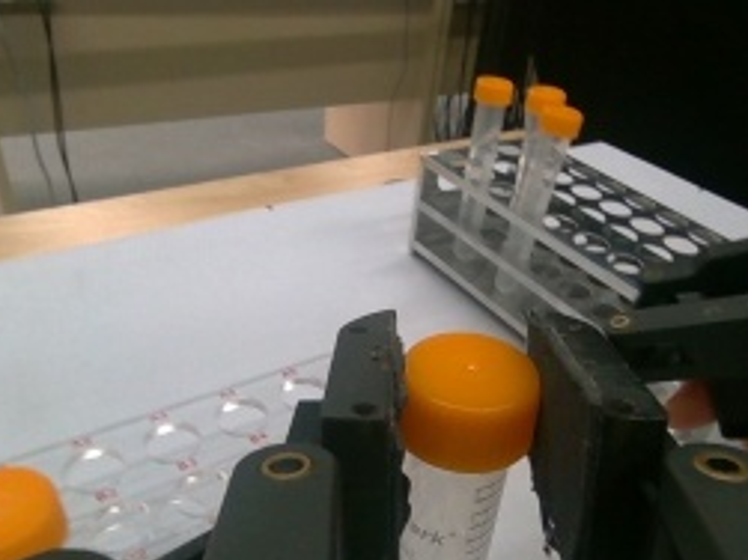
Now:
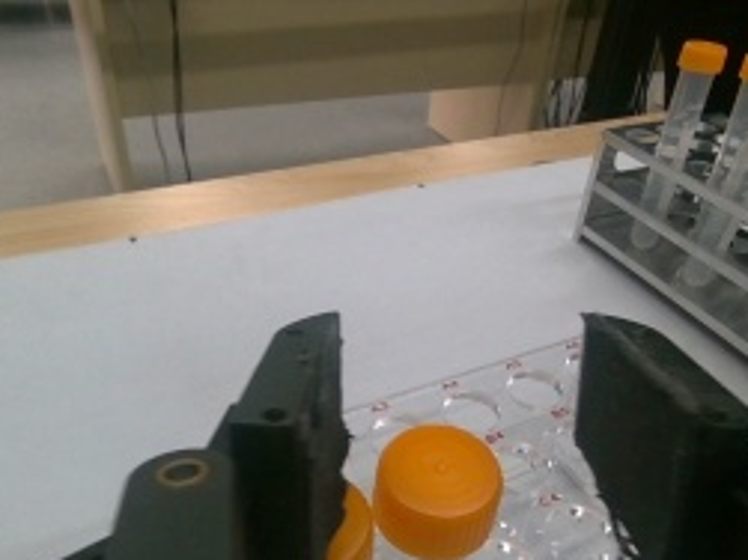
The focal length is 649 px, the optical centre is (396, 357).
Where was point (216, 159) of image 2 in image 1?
[105, 177]
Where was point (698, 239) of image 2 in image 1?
[503, 252]
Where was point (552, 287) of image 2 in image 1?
[383, 299]
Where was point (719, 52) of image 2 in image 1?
[506, 87]
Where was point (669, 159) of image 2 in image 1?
[476, 181]
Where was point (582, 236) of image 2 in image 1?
[414, 251]
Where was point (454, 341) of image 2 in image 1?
[284, 353]
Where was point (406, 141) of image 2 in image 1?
[304, 155]
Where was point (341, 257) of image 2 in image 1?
[184, 279]
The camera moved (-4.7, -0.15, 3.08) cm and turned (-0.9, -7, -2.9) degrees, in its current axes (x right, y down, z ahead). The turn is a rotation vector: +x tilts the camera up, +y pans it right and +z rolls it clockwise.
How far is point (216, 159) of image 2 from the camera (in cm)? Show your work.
Match in image 1: (105, 177)
Lens distortion: small
With the camera's turn undone = (105, 177) rotated by (0.9, 7, 2.9) degrees = (204, 162)
Disparity in x = 204 - 216 = -12 px
Pixels from centre = 204 - 396 = -192 px
Depth = (focal length * move right - pixels from centre * move ahead) / disparity = (649 * (-4.7) - (-192) * 3.08) / (-12) = (-3050.3 - (-591.36)) / (-12) = -2458.94 / (-12) = 204.9 cm
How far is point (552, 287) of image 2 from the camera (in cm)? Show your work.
Match in image 1: (383, 299)
Lens distortion: small
With the camera's turn undone = (383, 299) rotated by (0.9, 7, 2.9) degrees = (466, 290)
Disparity in x = 466 - 552 = -86 px
Pixels from centre = 466 - 396 = 70 px
Depth = (focal length * move right - pixels from centre * move ahead) / disparity = (649 * (-4.7) - 70 * 3.08) / (-86) = (-3050.3 - 215.6) / (-86) = -3265.9 / (-86) = 38.0 cm
